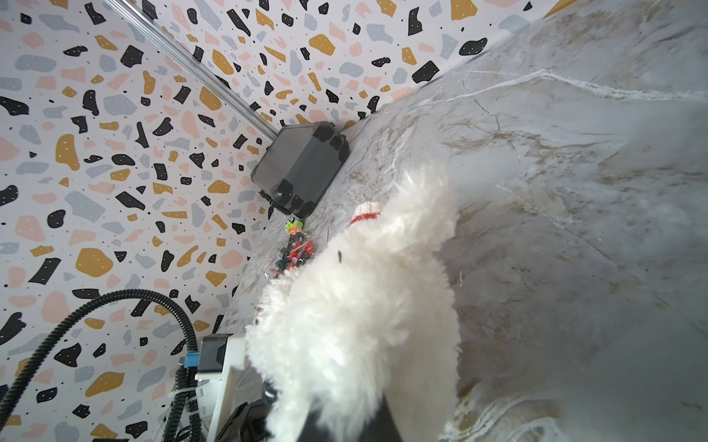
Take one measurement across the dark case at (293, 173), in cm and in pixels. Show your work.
Physical size ≈ 21.9 cm
Opposite edges: (272, 205), (328, 122)
Apparent size = √((328 - 272)² + (205 - 122)²) = 100 px
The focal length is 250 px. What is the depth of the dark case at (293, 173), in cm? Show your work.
Distance from the camera = focal length × physical size / apparent size = 250 × 21.9 / 100 = 54.8 cm
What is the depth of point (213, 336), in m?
0.256
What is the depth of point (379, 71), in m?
0.588
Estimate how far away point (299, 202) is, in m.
0.578
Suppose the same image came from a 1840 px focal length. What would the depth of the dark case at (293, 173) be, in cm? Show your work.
Distance from the camera = focal length × physical size / apparent size = 1840 × 21.9 / 100 = 403.0 cm
